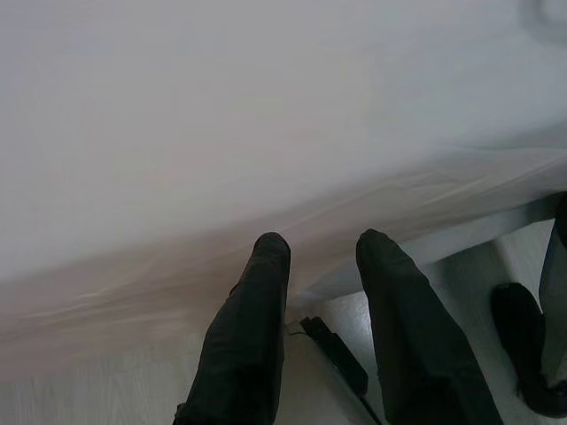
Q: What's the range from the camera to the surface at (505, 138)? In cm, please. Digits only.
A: 17.7
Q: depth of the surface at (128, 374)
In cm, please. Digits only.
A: 59.5
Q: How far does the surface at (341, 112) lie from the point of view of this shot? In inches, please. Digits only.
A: 6.9
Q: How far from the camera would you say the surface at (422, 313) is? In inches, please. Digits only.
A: 2.6
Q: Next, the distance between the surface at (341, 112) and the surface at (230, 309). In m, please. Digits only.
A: 0.131
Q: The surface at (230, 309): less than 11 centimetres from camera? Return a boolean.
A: true
